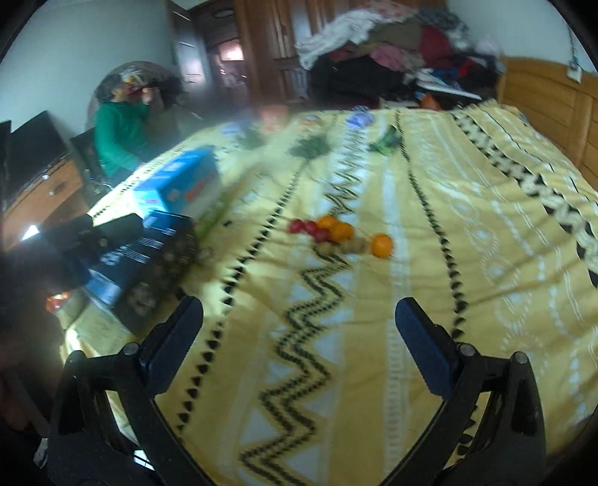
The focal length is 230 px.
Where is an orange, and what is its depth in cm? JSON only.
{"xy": [383, 247], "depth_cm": 32.9}
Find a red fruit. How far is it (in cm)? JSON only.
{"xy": [295, 227], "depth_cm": 41.4}
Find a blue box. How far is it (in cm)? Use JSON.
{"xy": [187, 178], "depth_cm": 37.0}
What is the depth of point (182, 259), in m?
0.32
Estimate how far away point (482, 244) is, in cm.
29.9
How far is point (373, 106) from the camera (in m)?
1.23
